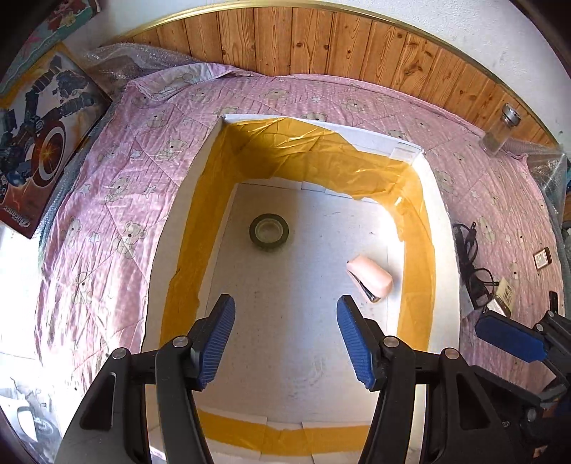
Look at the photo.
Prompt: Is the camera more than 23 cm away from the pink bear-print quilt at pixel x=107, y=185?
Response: yep

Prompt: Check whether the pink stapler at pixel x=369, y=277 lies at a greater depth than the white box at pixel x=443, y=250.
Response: yep

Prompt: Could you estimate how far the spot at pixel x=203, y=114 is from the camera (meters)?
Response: 0.386

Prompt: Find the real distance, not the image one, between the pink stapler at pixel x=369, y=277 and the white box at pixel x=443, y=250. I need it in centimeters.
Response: 9.0

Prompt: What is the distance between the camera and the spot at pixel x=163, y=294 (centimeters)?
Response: 15.5

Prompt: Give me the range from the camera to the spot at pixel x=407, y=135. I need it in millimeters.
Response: 383

